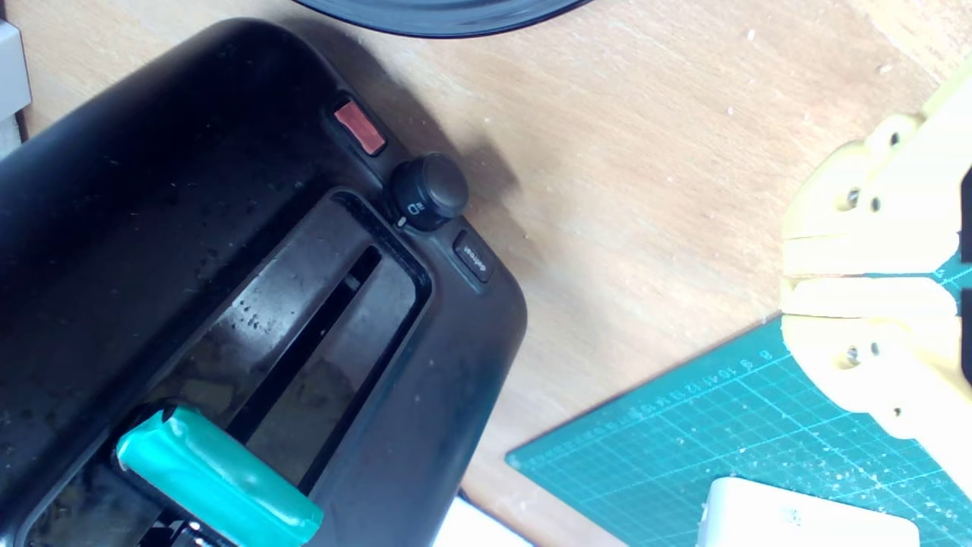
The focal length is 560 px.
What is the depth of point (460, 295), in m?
0.300
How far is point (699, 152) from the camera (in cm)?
27.6
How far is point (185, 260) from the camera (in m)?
0.204
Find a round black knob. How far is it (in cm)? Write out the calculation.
Position in the image: (430, 190)
Endpoints: (397, 209), (460, 171)
Size in the image = sqrt((460 - 397)^2 + (209 - 171)^2) = 74 px
True size: about 3.8 cm
Depth = focal length * true size / size in the image = 560 * 3.8 / 74 = 28.8 cm
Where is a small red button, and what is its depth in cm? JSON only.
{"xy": [360, 128], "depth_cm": 27.9}
